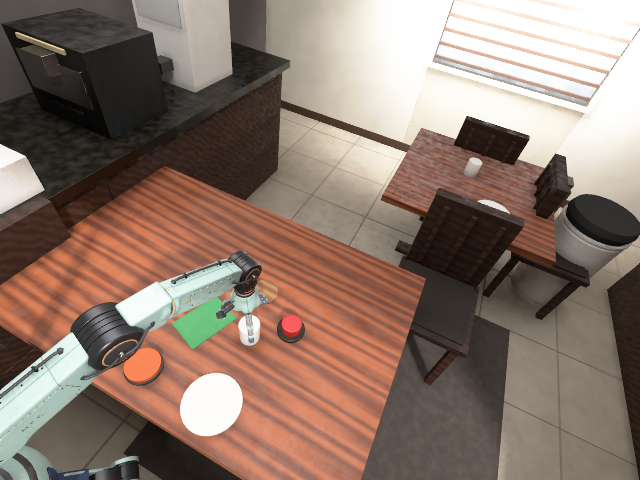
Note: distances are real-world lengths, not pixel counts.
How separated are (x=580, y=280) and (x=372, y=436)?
67.55 inches

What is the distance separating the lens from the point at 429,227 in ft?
5.73

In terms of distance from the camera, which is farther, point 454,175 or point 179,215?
point 454,175

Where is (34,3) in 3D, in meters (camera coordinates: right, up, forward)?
(-1.382, 1.145, 1.678)

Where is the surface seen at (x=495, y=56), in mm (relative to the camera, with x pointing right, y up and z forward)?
(1396, 1460, 2758)

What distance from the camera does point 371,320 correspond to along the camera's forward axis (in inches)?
52.04

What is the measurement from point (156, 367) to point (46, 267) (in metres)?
0.64

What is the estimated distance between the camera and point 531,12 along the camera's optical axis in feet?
8.32

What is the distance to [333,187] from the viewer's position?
306.7cm

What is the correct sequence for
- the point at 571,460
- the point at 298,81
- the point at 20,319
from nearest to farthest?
the point at 20,319 → the point at 571,460 → the point at 298,81

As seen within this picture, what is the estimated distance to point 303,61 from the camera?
350.5cm

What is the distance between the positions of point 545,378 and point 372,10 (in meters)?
3.06

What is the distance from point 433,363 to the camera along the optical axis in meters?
2.03

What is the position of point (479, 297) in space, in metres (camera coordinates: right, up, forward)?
(1.114, -0.402, 2.421)

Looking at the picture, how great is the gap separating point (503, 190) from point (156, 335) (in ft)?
6.41

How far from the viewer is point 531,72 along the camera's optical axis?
2759 mm

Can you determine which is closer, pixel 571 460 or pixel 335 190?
pixel 571 460

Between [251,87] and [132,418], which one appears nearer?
[132,418]

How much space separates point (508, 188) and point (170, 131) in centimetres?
190.8

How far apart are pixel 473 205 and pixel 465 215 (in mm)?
58

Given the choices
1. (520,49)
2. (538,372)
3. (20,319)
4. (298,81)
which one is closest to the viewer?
(20,319)

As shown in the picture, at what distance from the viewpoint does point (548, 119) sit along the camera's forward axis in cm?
290.4

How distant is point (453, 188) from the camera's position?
199.4 centimetres
